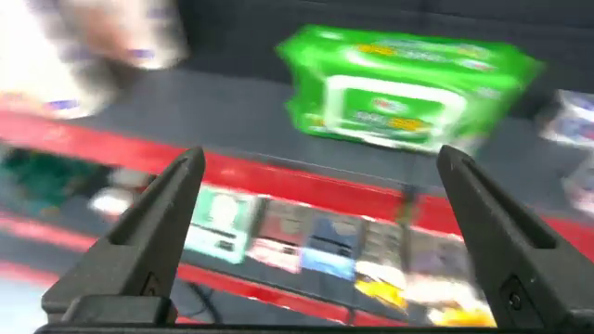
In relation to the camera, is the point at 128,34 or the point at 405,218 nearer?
the point at 405,218

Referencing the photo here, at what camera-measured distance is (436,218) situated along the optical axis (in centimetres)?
28.8

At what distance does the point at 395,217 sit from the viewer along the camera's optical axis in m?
0.30

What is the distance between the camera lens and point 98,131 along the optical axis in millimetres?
358

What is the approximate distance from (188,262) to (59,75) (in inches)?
18.24

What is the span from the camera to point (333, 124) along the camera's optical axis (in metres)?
0.31

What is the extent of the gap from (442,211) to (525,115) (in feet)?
0.58

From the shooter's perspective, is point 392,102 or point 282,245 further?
point 282,245

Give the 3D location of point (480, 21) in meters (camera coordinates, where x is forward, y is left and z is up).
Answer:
(0.425, -0.260, 0.202)

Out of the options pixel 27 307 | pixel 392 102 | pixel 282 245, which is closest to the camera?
pixel 392 102

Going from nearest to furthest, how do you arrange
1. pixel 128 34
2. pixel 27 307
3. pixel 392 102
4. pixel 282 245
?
pixel 392 102, pixel 128 34, pixel 282 245, pixel 27 307

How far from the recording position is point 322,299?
0.62 metres

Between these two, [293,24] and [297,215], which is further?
[297,215]

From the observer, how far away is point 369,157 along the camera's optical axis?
0.31m

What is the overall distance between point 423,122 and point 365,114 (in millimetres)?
52

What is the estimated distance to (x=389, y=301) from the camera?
60.2cm

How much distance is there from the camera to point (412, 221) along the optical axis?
0.30 metres

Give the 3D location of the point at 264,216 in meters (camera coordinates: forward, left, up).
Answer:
(0.690, 0.066, -0.113)

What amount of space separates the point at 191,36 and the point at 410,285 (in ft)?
1.95

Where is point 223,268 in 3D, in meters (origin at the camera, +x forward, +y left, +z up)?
(0.660, 0.153, -0.220)

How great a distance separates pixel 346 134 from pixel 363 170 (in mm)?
40

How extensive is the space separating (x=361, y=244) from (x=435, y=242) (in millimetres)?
148

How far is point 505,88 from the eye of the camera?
0.790ft
